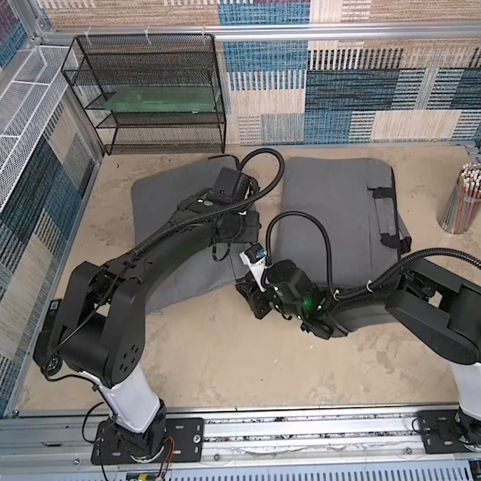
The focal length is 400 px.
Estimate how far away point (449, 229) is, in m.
1.03
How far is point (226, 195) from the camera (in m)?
0.72
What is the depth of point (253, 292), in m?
0.82
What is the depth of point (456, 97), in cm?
114.9
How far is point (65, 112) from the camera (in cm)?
109.5
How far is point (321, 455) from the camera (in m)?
0.75
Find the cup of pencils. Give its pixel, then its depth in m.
(475, 183), 0.900 m
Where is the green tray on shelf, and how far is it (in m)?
(164, 100), 0.951 m
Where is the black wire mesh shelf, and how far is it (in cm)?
(145, 93), 99.6 cm
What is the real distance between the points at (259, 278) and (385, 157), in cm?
60.3
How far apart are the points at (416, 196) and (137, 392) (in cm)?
84.2
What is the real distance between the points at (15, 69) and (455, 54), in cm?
104.0
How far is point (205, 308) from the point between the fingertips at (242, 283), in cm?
10.0
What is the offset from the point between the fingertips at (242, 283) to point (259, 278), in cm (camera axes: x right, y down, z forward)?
4.5, -3.6, -10.8
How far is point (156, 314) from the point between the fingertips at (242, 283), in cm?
20.4
